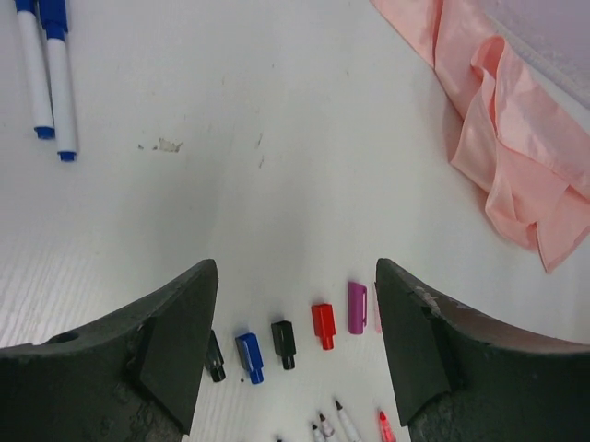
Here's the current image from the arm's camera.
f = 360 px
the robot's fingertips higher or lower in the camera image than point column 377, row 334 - Higher.
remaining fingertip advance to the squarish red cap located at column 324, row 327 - 1.2 inches.
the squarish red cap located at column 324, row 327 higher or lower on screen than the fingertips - Lower.
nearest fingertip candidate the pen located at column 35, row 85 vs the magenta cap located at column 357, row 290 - The magenta cap.
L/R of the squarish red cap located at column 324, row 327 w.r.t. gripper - Right.
